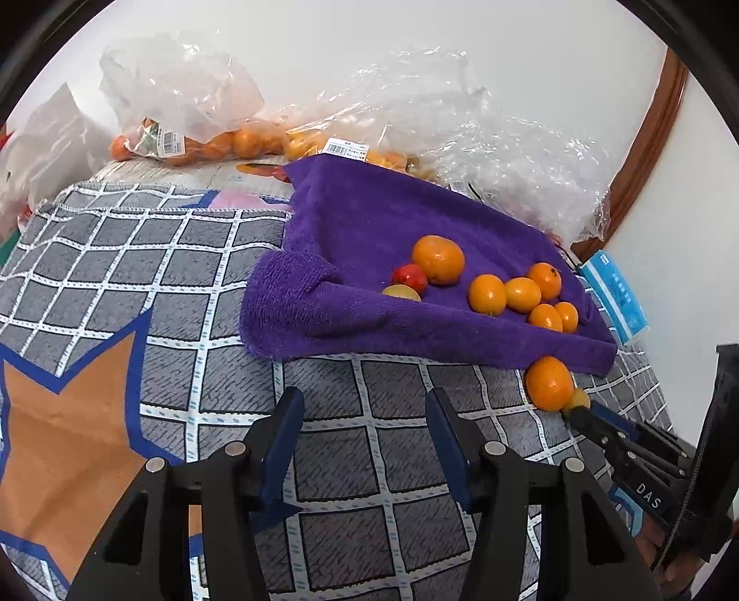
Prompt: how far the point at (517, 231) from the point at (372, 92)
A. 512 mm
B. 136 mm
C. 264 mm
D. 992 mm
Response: C. 264 mm

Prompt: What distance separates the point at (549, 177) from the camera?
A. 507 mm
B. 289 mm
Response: B. 289 mm

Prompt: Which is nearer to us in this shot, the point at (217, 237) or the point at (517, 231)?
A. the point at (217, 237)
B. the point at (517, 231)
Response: A. the point at (217, 237)

